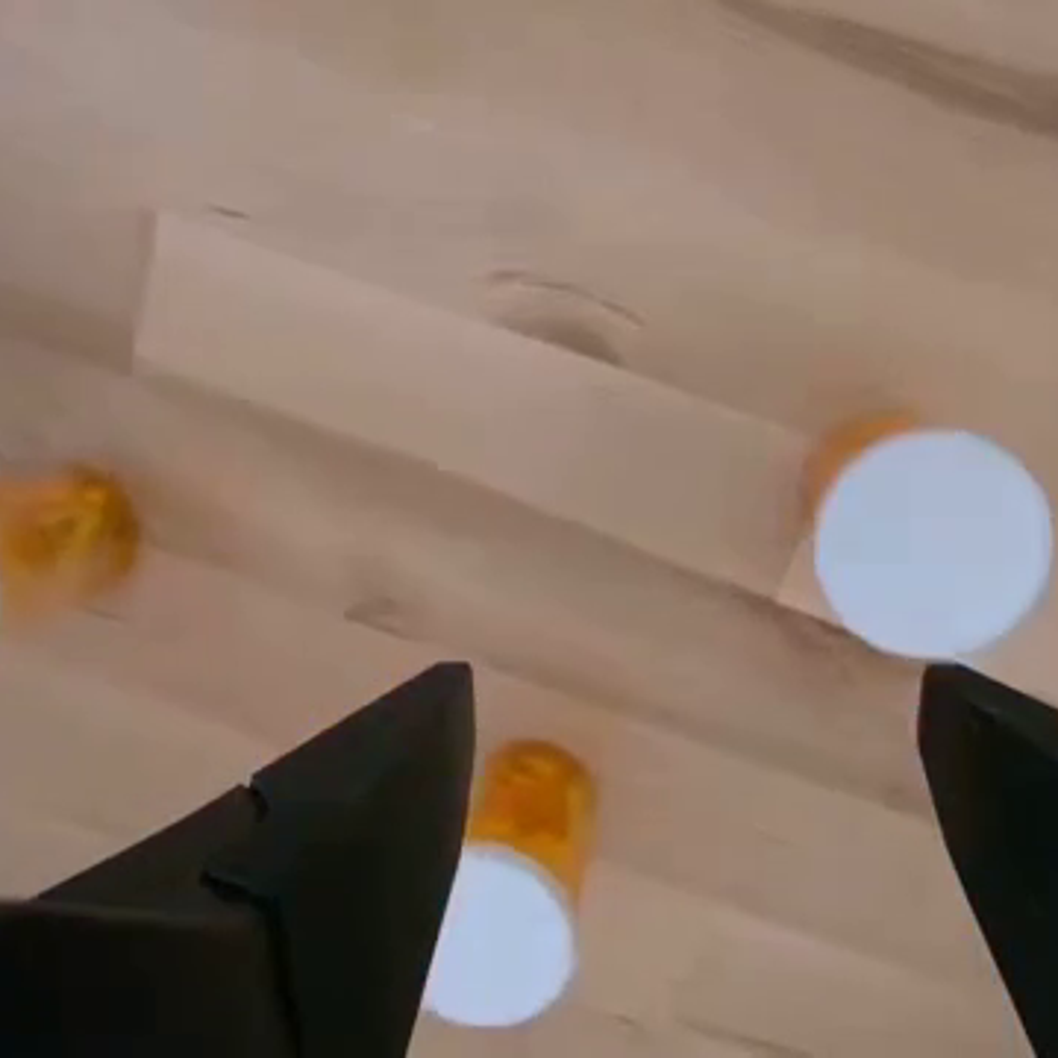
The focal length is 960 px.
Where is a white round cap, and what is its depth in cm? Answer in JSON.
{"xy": [936, 509], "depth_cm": 18.4}
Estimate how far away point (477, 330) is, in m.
0.251
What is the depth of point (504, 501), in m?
0.261
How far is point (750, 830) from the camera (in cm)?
27.5
